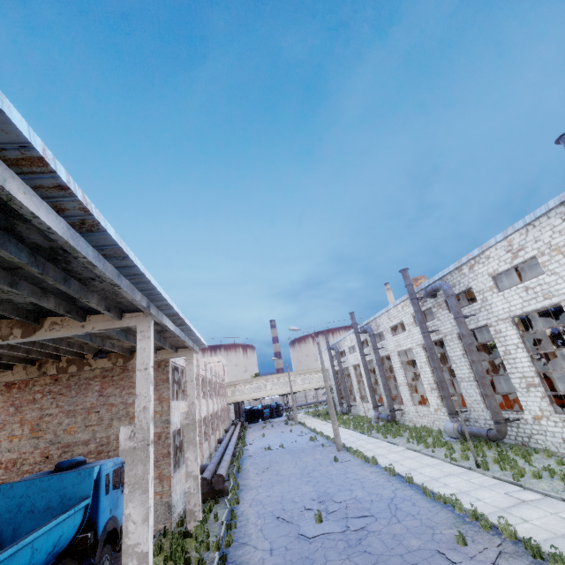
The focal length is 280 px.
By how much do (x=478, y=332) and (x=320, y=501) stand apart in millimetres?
38447

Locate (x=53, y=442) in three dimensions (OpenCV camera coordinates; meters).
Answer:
(-11.01, 7.70, 13.58)

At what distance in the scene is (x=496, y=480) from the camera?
12344 mm

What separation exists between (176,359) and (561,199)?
21218 mm

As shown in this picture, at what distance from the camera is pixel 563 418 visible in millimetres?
13961

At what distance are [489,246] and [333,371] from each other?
34.6 metres

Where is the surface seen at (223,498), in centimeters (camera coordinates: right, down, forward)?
(-332, 1220, 1596)

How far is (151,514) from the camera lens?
7012mm

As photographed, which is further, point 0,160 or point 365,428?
point 365,428

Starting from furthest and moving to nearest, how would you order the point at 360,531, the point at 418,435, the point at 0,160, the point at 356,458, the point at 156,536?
the point at 418,435 → the point at 356,458 → the point at 156,536 → the point at 360,531 → the point at 0,160

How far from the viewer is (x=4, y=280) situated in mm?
5602

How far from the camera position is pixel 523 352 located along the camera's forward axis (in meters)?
15.6

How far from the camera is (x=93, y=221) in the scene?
14.5 feet

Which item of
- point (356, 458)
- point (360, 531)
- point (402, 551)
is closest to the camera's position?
point (402, 551)

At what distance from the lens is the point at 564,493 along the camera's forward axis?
10320mm

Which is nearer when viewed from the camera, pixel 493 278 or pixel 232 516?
pixel 232 516

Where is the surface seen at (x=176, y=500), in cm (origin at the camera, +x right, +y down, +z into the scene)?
(-524, 1076, 1391)

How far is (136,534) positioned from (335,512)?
8.45 m

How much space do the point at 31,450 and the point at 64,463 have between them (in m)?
5.73

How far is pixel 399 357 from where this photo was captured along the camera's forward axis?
2848cm

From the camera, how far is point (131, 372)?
49.5ft

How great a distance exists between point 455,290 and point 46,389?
1000 inches

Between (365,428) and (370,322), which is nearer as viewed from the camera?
(365,428)
